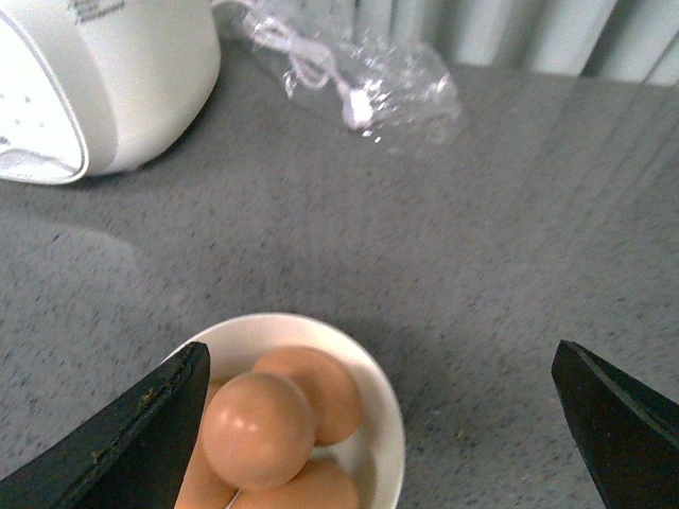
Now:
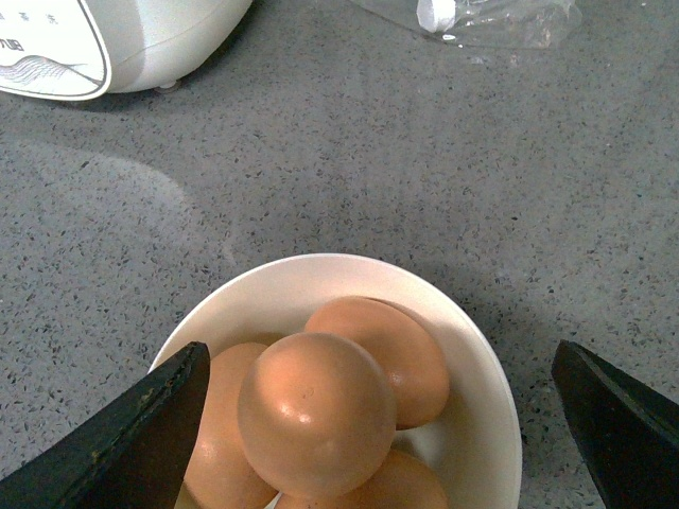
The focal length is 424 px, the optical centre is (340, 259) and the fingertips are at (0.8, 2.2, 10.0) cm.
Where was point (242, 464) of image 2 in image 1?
[206, 473]
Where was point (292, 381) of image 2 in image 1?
[243, 405]
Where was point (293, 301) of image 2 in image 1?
[243, 350]
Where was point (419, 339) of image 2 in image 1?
[339, 377]
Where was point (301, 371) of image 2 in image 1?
[249, 399]
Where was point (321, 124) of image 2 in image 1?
[265, 203]
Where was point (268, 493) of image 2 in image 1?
[228, 496]
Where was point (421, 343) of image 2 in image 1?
[340, 380]
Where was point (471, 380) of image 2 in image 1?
[375, 407]
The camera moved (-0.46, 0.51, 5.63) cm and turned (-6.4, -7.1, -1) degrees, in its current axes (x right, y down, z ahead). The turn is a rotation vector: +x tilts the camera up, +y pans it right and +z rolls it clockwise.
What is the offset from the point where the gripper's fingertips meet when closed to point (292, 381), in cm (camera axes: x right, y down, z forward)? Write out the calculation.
Match in image 1: (243, 405)
Lens distortion: small
With the camera's turn undone = (243, 405) rotated by (6.4, 7.1, 1) degrees = (297, 350)
Shift in y = 350 - 381 = -31 px
Pixels from centre = 350 - 259 = 91 px
Depth = (focal length × move down - pixels from centre × move ahead) / shift = (424 × 0.51 - 91 × 5.63) / (-31) = (216.24 - 512.33) / (-31) = -296.09 / (-31) = 9.6 cm
Right of the camera = (x - centre x) × depth / focal length = (292 - 340) × 9.6 / 424 = -1.1 cm
Down from the camera = (y - centre y) × depth / focal length = (381 - 259) × 9.6 / 424 = 2.8 cm
Offset = (right, down, depth) - fingertips = (-1.1, 2.8, 9.6) - (0.8, 2.2, 10.0) = (-1.9, 0.6, -0.4) cm
Between the fingers? yes
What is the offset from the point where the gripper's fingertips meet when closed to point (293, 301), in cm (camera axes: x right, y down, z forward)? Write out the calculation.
Match in image 1: (243, 350)
Lens distortion: small
With the camera's turn undone = (243, 350) rotated by (6.4, 7.1, 1) degrees = (297, 299)
Shift in x = 297 - 293 = 4 px, too small to triangulate
Depth by eye ≈ 16.0 cm
Right of the camera = (x - centre x) × depth / focal length = (293 - 340) × 16.0 / 424 = -1.8 cm
Down from the camera = (y - centre y) × depth / focal length = (301 - 259) × 16.0 / 424 = 1.6 cm
Offset = (right, down, depth) - fingertips = (-1.8, 1.6, 16.0) - (0.8, 2.2, 10.0) = (-2.6, -0.6, 6.0) cm
Between the fingers? no
